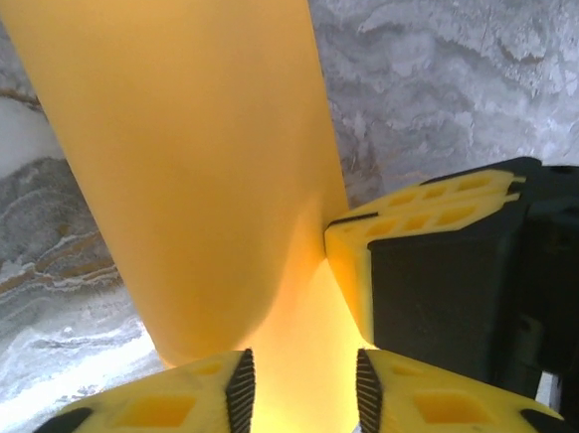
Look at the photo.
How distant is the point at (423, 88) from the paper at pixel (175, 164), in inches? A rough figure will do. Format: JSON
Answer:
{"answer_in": 4}
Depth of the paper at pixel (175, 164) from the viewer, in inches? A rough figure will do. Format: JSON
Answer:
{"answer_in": 4}
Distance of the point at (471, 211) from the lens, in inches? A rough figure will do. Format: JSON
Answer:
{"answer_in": 4}
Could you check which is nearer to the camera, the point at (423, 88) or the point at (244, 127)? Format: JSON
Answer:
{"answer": "point at (244, 127)"}
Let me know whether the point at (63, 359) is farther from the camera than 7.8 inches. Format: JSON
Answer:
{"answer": false}
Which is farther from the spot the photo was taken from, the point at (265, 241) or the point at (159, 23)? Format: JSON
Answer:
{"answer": "point at (265, 241)"}
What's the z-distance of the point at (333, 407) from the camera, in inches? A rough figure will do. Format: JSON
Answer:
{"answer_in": 7}
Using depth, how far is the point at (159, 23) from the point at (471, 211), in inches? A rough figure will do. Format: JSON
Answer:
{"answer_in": 4}
